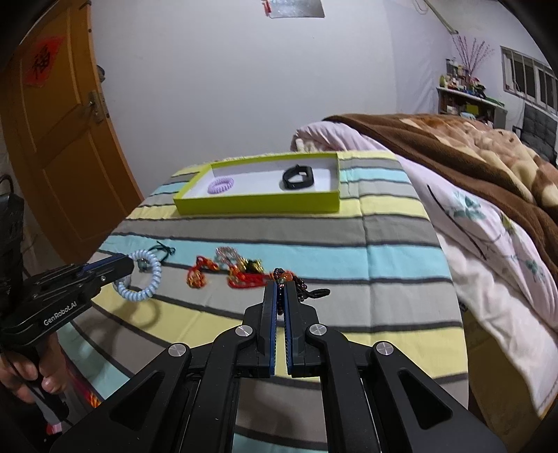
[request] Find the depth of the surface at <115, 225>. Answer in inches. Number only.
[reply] 41.3
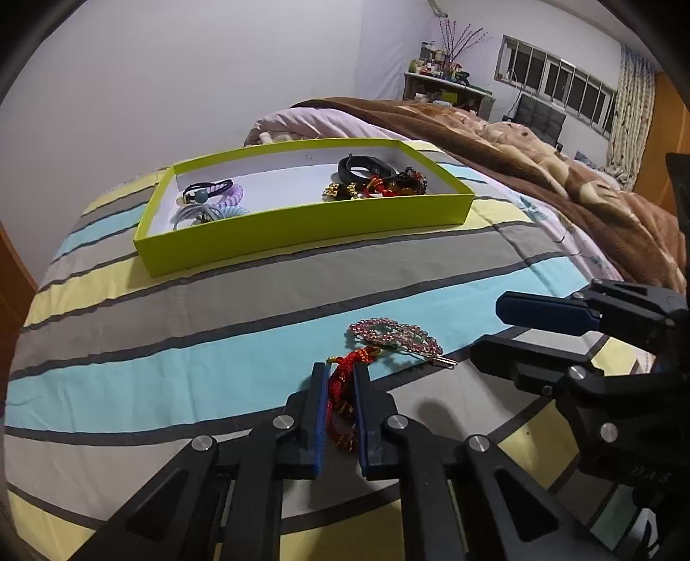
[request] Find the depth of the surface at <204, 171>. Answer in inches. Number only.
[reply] 9.5
